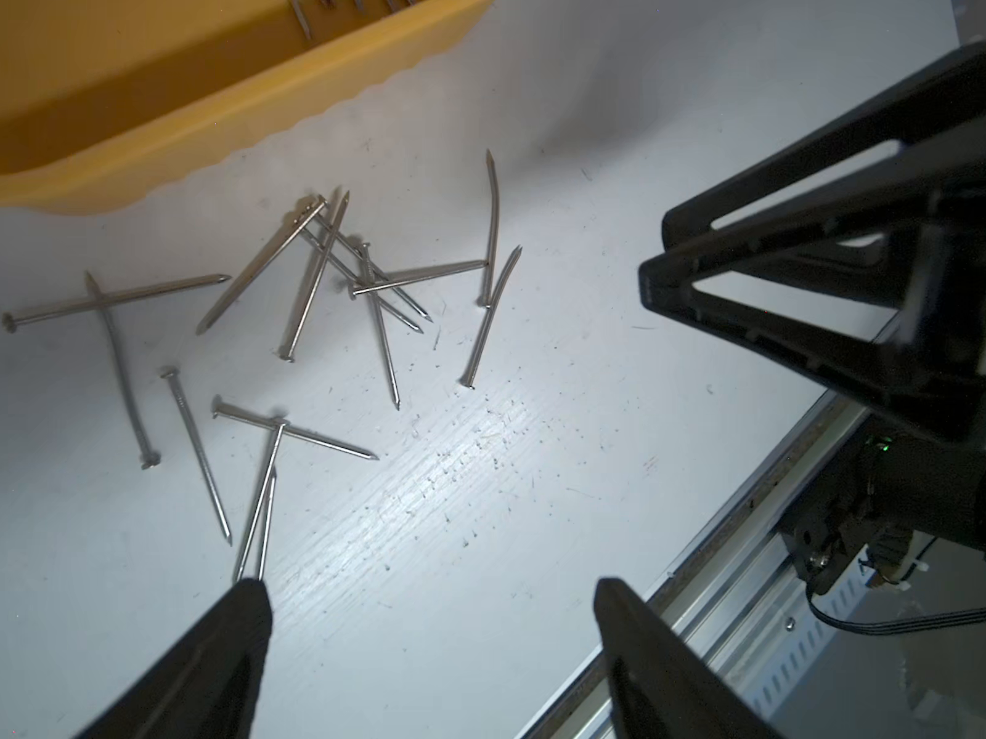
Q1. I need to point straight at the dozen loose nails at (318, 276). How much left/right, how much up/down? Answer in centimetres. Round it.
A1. left 5 cm, then up 4 cm

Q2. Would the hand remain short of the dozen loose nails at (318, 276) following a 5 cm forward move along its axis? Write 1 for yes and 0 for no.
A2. 1

